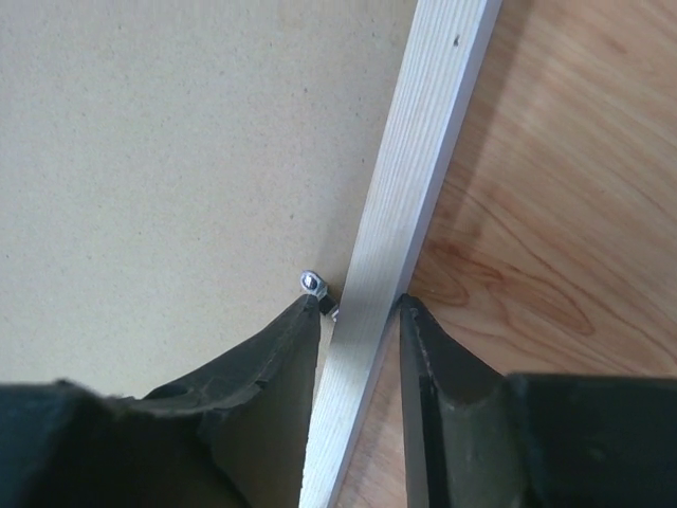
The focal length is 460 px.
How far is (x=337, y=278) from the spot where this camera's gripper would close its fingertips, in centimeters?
1.1

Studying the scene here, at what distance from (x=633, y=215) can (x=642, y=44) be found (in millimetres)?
41

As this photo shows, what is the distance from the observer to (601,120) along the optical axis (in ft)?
0.356

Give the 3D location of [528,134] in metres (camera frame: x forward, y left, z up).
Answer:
(0.117, -0.051, 0.032)

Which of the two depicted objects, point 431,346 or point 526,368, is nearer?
point 431,346

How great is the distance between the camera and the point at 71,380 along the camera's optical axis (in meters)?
0.245

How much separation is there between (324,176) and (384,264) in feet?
0.107

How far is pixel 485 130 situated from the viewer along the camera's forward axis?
4.77 inches

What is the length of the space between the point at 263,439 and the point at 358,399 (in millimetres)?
88

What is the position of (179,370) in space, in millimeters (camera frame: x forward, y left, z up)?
(205, 70, -51)

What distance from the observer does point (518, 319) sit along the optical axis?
13.7cm

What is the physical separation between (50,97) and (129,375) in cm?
12.5

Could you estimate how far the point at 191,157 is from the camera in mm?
158

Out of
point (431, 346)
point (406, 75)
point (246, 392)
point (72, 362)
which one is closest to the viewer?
point (246, 392)

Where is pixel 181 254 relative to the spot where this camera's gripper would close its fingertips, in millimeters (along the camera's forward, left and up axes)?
(28, 65, 17)

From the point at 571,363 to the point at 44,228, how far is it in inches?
8.53

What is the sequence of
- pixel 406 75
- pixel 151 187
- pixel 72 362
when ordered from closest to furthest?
pixel 406 75 → pixel 151 187 → pixel 72 362

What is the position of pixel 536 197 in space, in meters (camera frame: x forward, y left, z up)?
(0.122, -0.055, 0.016)

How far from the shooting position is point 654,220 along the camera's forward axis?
0.111 m

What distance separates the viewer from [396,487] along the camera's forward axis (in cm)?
18.7

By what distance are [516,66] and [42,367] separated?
270 millimetres

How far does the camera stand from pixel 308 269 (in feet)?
0.512

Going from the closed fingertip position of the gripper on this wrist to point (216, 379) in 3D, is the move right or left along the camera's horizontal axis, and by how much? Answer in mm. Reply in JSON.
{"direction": "left", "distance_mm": 26}

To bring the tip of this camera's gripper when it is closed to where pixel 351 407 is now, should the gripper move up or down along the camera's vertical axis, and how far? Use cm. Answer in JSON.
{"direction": "down", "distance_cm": 4.0}

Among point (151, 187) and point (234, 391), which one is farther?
point (151, 187)

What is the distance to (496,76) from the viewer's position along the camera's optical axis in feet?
0.377

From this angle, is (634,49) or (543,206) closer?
(634,49)
